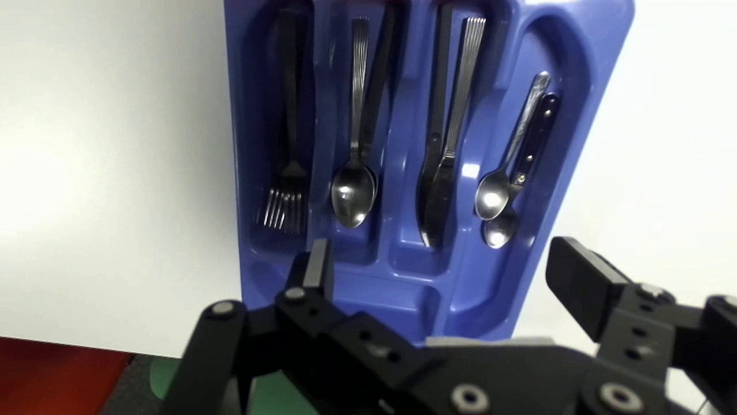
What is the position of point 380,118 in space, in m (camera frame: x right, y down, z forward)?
(0.017, -0.081, 0.360)

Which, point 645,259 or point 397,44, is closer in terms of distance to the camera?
point 397,44

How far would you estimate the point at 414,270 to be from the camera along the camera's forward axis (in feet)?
1.325

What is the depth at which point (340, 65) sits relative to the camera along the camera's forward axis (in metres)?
0.333

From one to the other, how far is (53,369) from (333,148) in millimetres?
633

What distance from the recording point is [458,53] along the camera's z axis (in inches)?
13.12

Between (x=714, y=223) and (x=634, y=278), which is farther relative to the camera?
(x=634, y=278)

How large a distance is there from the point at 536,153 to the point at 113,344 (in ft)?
1.967

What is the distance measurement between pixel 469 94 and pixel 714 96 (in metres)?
0.198

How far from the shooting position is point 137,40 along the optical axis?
35.4cm

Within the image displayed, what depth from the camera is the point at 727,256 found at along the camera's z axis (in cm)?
39.3

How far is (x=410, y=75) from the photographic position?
12.03 inches

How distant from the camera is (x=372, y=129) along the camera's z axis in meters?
0.360

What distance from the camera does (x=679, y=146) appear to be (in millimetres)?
348

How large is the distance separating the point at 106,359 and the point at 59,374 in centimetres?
6.6

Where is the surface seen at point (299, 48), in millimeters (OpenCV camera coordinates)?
(-54, -134, 334)

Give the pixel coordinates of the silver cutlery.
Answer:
[352, 193]
